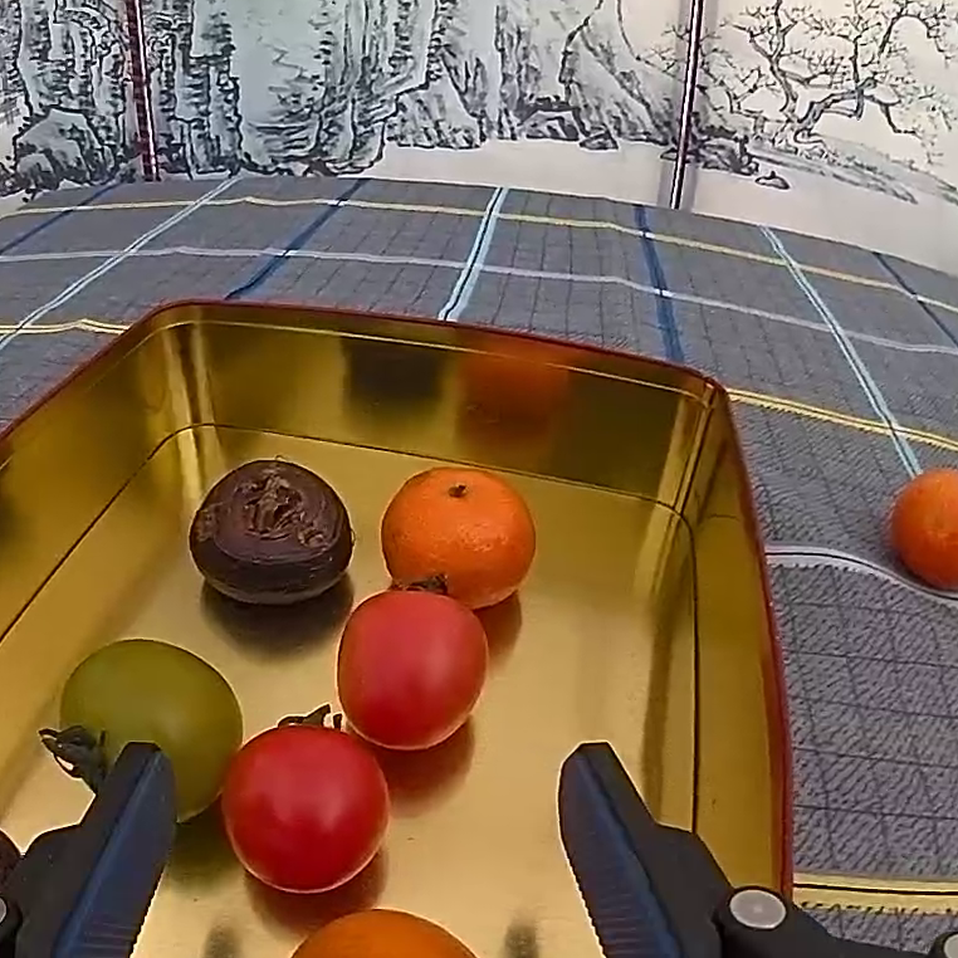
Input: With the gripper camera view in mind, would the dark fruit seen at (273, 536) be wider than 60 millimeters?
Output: no
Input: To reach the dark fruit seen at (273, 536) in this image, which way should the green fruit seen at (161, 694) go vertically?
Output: up
